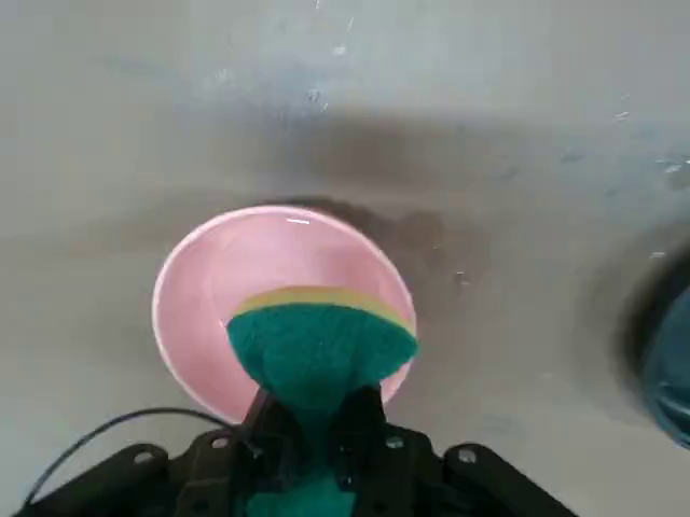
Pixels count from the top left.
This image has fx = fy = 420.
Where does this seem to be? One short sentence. It looks like the inside of a wet sink.
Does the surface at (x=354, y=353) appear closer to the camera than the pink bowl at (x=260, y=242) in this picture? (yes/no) Yes.
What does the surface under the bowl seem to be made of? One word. Metal
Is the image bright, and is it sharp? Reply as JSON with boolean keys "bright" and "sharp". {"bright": true, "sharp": false}
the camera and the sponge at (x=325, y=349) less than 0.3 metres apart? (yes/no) Yes.
